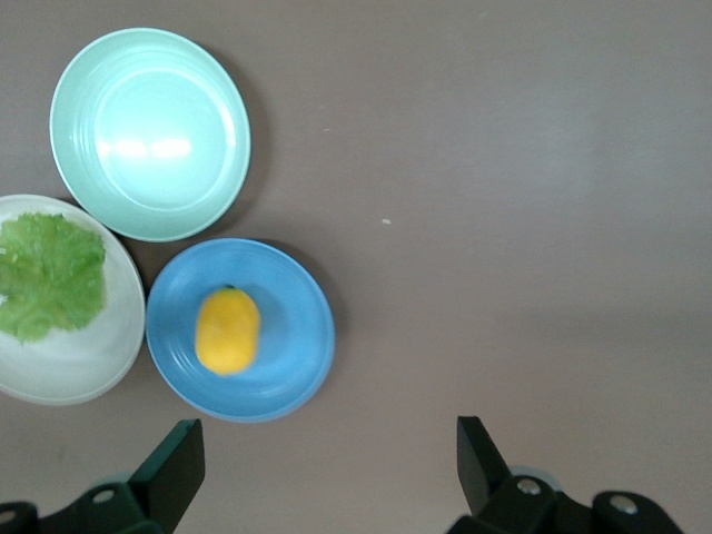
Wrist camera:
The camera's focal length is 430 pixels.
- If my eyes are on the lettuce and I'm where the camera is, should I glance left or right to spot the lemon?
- Right
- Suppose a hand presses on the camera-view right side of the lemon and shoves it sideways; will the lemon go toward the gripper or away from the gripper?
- Away from the gripper
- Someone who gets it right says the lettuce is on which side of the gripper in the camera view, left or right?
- Left
